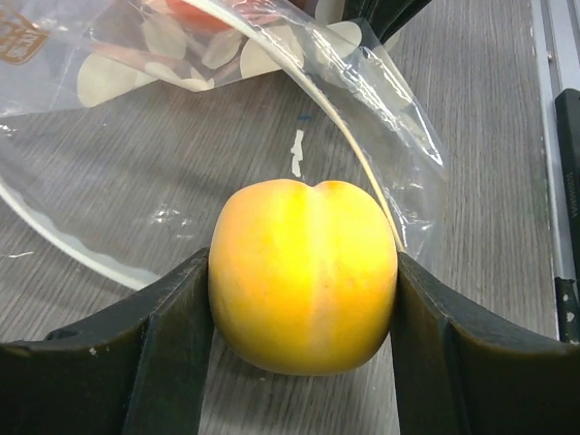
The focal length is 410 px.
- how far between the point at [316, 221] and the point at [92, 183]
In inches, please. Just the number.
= 4.7
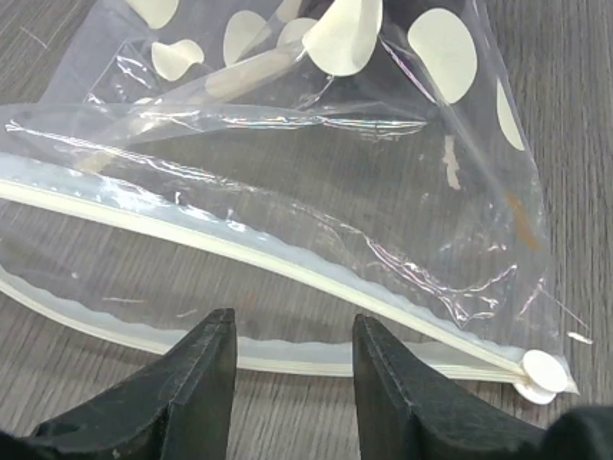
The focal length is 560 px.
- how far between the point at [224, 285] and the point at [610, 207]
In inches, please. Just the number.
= 6.3
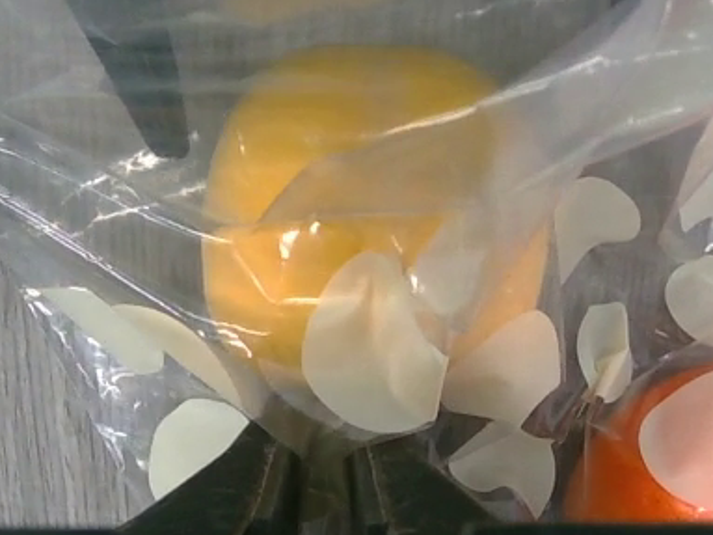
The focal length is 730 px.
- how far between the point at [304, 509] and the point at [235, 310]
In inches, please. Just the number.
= 1.3
